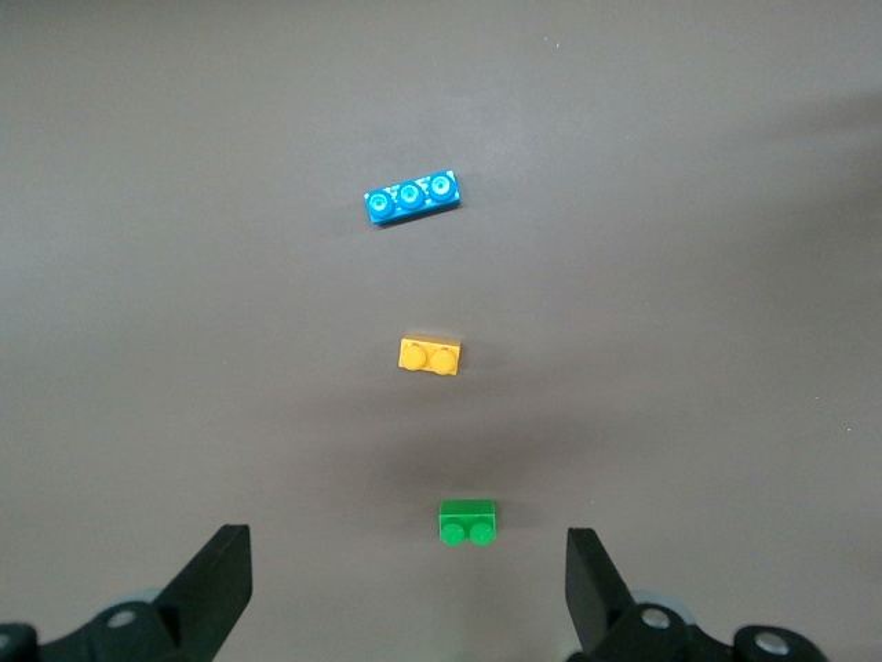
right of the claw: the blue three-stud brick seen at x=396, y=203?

No

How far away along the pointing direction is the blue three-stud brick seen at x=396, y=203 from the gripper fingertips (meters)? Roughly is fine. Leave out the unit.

0.39

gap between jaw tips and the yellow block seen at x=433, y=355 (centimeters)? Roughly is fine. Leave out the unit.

40

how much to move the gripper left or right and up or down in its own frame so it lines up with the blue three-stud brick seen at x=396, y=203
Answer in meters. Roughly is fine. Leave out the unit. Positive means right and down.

-0.04, -0.16

